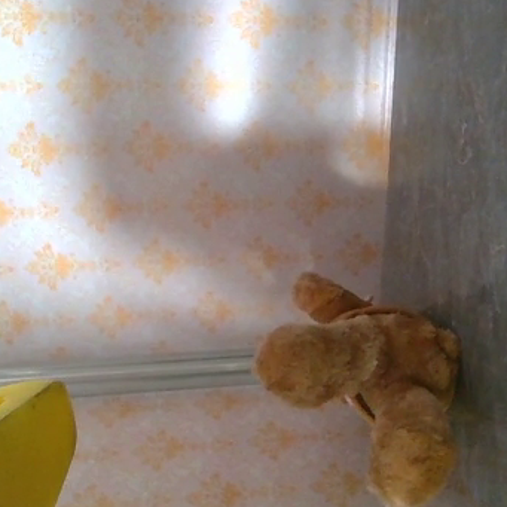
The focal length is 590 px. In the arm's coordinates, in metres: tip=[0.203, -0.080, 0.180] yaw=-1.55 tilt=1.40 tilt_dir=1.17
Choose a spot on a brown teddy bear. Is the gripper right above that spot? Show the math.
Brown teddy bear: at (382, 359)
Going straight down, the gripper lands: right of the image
Offset right in the image ≈ -0.365 m
Offset up in the image ≈ -0.111 m
Image right, in the arm's axes = (cos(yaw), sin(yaw)) = (cos(-1.55), sin(-1.55)) = (0.021, -1.000)
Image up, in the arm's axes = (-sin(yaw), cos(yaw)) = (1.000, 0.021)
Move = offset right × image right + offset up × image up = -0.365 × (0.021, -1.000) + (-0.111) × (1.000, 0.021) = (-0.119, 0.363) m
Target = tip + move = (0.203, -0.080) + (-0.119, 0.363) = (0.084, 0.283) m
Distance to move = √((-0.119)² + 0.363²) = 0.382 m
Lined up (within 0.02 m)? 0.382 ≥ 0.02, so no
